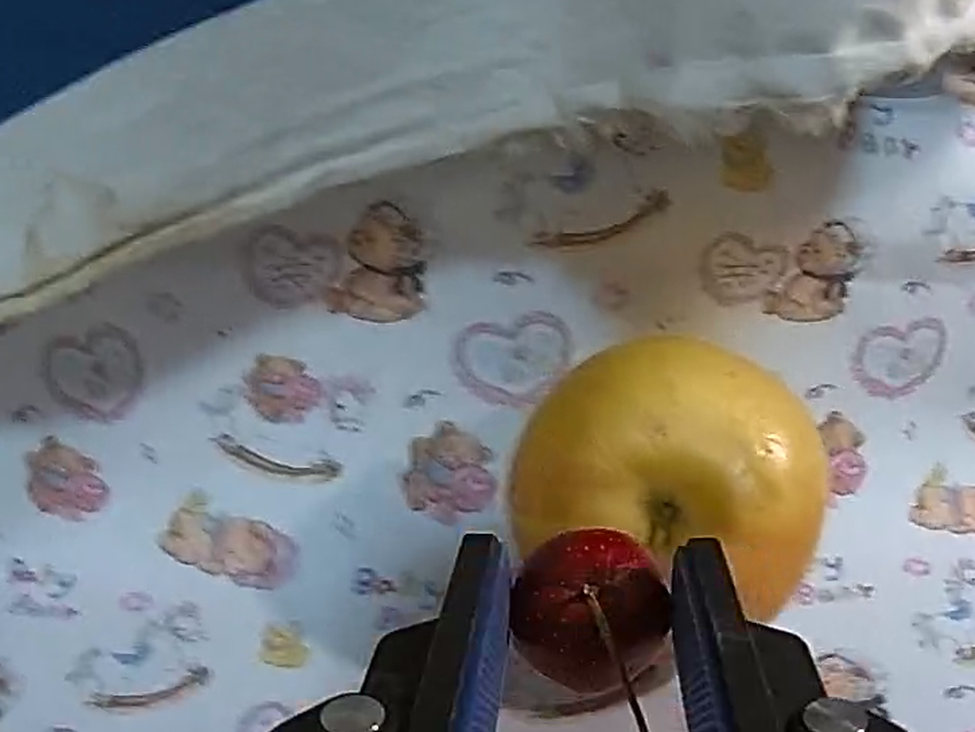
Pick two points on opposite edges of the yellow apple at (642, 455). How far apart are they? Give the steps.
Actual size: about 8.2 cm
Edges: (526, 423), (825, 506)
Size in pixels = sqrt((825 - 526)^2 + (506 - 423)^2) = 310 px
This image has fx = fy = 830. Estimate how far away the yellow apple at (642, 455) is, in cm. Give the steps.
Distance from the camera = focal length * actual size / size in pixels = 830 * 8.2 / 310 = 22.0 cm
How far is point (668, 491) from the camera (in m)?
0.202
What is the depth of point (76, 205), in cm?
15.5
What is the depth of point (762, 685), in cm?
8.3
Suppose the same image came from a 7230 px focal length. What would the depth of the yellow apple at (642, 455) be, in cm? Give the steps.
Distance from the camera = focal length * actual size / size in pixels = 7230 * 8.2 / 310 = 191.2 cm
